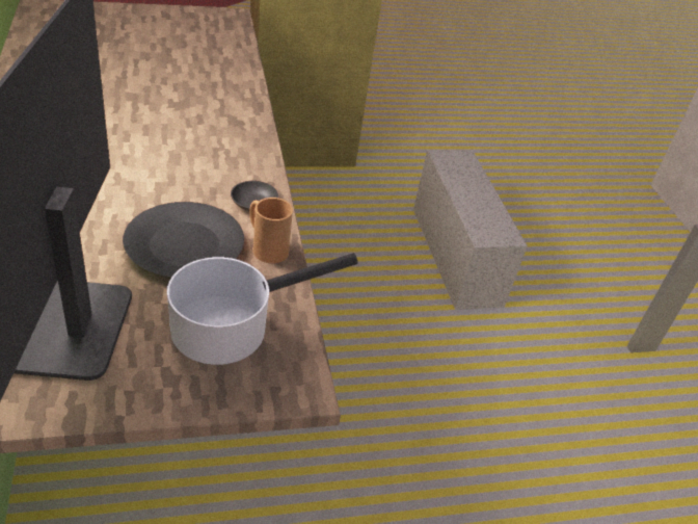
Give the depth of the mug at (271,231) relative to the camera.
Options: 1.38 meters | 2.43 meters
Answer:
1.38 meters
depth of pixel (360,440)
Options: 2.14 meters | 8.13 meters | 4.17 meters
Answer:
2.14 meters
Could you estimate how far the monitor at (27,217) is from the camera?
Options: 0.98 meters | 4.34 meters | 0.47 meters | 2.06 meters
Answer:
0.98 meters
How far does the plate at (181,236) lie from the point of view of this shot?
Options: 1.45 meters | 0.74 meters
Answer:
1.45 meters
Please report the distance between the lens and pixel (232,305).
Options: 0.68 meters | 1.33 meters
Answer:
1.33 meters
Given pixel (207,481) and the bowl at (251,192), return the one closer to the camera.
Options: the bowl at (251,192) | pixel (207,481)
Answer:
the bowl at (251,192)
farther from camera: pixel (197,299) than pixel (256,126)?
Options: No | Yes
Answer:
No
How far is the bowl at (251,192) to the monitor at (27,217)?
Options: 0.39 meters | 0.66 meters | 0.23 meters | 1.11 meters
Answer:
0.66 meters
